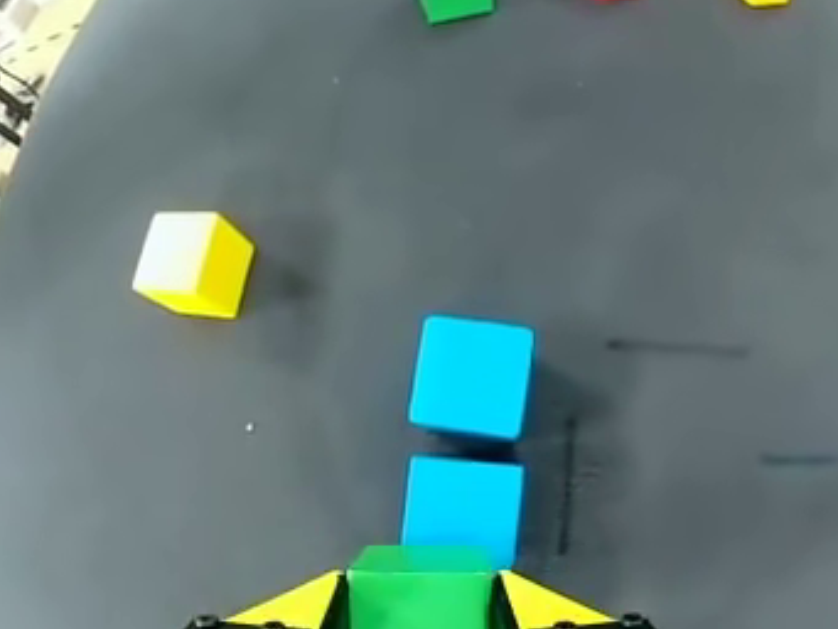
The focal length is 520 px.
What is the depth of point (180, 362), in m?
0.186
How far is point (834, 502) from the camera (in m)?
0.143
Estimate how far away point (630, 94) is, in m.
0.176
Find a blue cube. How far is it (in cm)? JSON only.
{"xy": [475, 364], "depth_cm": 13.9}
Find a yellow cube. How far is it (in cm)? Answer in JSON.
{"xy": [195, 259], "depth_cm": 15.7}
